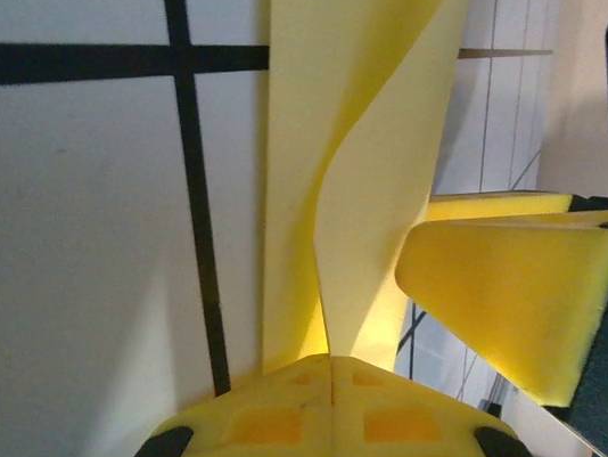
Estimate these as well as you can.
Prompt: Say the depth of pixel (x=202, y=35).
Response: 64 mm

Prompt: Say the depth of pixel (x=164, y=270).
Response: 66 mm

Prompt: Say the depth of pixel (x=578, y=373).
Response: 76 mm

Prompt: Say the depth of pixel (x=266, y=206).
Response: 83 mm

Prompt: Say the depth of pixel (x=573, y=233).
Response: 76 mm

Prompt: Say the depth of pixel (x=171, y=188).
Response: 65 mm

